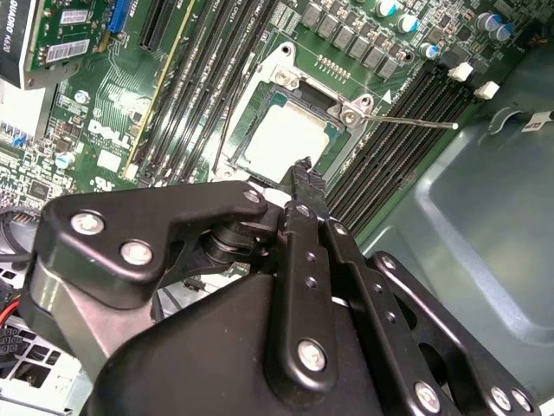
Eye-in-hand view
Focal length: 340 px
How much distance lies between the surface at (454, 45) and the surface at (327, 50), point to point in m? About 0.071 m.
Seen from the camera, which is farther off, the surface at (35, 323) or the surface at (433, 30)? The surface at (433, 30).
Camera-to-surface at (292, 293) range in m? About 0.076 m.
